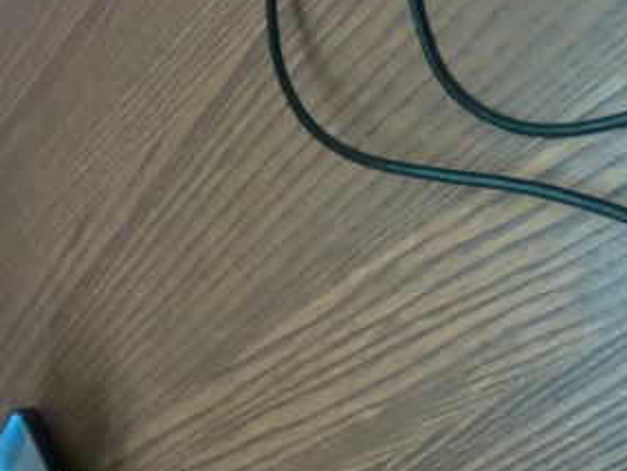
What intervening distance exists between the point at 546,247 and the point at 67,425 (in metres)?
0.305

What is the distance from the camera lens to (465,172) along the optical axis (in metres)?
0.260

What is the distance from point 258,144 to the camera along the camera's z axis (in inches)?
13.06

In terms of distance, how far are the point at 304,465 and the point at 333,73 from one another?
167mm

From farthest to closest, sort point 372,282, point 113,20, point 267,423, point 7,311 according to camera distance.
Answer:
point 7,311 > point 113,20 > point 267,423 > point 372,282

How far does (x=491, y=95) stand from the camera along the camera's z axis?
0.254m

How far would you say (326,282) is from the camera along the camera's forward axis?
0.995ft

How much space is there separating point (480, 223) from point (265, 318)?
116 mm

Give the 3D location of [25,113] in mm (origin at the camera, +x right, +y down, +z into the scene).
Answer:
(-165, -71, 461)

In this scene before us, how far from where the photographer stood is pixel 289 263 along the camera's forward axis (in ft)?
1.043

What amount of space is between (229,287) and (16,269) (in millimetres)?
183

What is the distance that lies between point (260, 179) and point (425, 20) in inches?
4.10

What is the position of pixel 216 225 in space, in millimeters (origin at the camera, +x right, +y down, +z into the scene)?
(-43, -4, 348)

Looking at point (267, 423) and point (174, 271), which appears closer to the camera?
point (267, 423)

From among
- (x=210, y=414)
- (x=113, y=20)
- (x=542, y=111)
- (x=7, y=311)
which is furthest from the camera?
(x=7, y=311)

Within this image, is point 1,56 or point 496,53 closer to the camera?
point 496,53

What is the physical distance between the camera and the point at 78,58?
16.77 inches

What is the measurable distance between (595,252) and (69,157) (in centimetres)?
30.7

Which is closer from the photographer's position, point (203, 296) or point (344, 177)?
point (344, 177)

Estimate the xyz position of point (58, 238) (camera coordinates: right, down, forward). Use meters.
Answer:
(-0.140, 0.003, 0.435)

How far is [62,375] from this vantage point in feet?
1.415

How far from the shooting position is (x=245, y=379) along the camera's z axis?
33.4 cm

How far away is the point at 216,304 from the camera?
34.7cm
